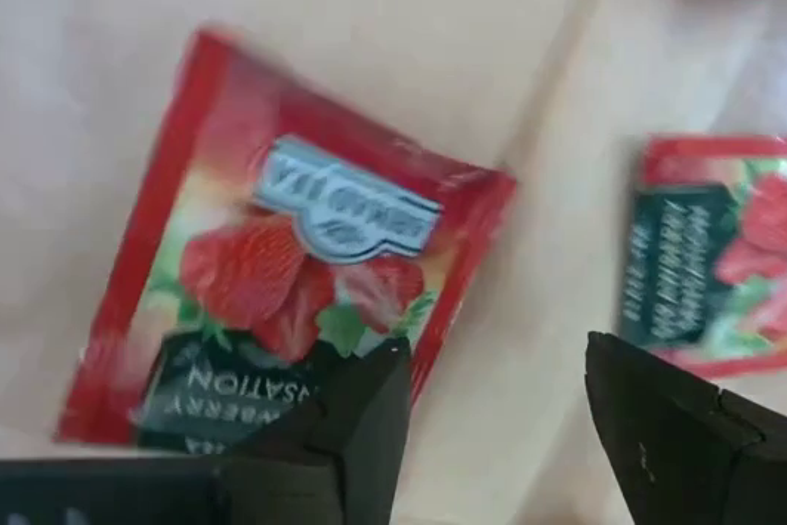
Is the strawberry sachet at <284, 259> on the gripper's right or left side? I'd say left.
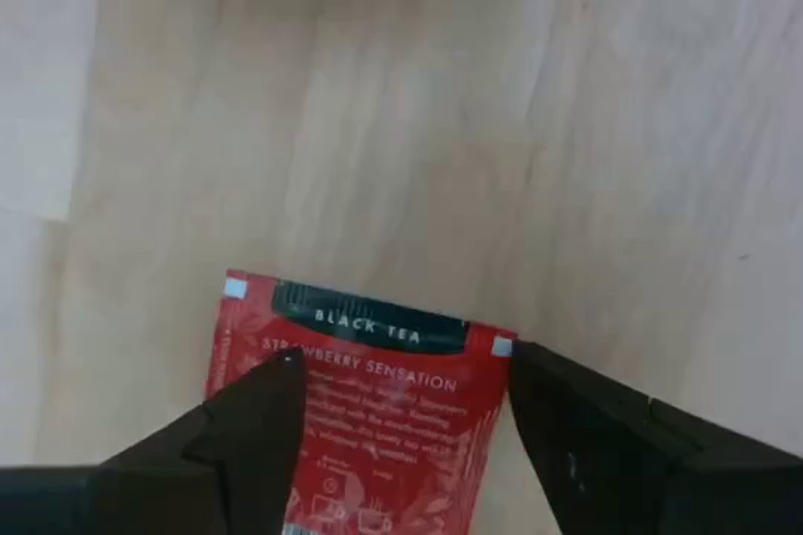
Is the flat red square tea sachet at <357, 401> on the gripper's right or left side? I'd say left.
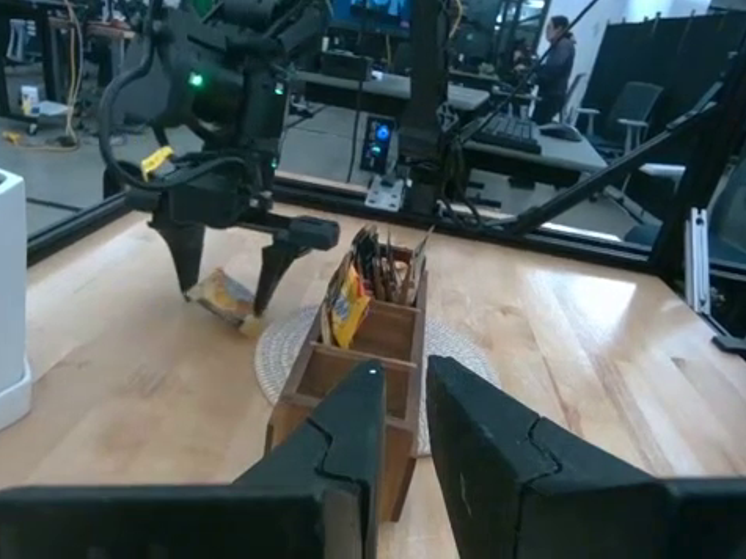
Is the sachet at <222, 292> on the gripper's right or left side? I'd say left.
